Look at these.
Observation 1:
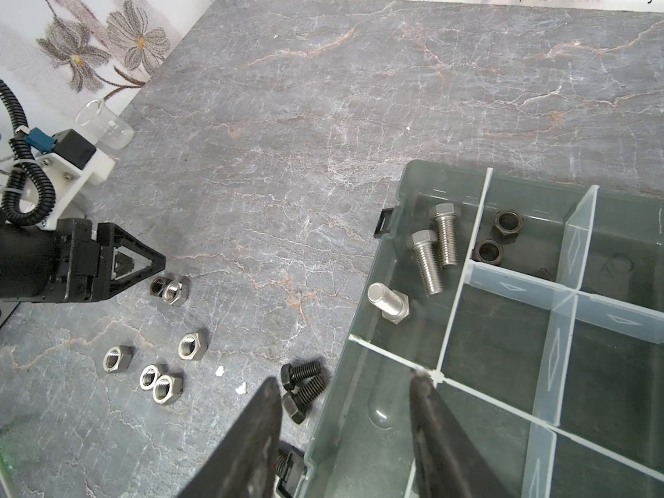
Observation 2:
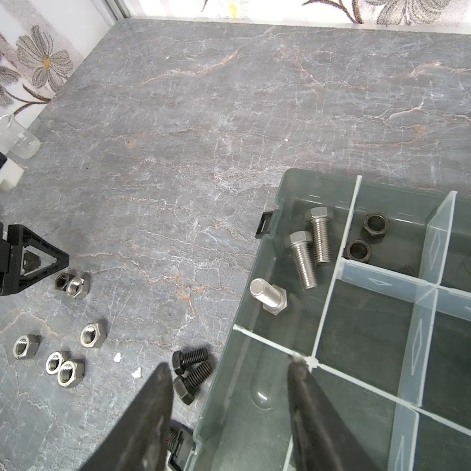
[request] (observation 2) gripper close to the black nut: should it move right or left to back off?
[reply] Left.
